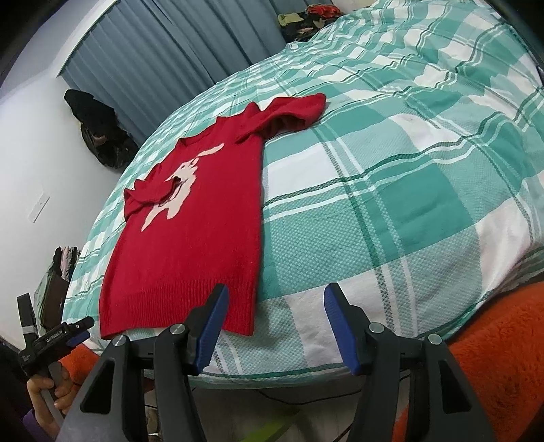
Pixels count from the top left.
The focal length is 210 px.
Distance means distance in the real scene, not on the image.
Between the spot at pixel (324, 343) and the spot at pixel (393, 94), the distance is 37.9 centimeters.
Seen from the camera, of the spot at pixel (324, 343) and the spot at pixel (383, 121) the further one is the spot at pixel (383, 121).
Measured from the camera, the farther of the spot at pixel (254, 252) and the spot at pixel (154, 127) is the spot at pixel (154, 127).
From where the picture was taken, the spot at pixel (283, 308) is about 16.6 centimeters away.
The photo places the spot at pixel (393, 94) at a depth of 25.4 centimeters.
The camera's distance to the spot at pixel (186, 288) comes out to 20.0 centimeters.
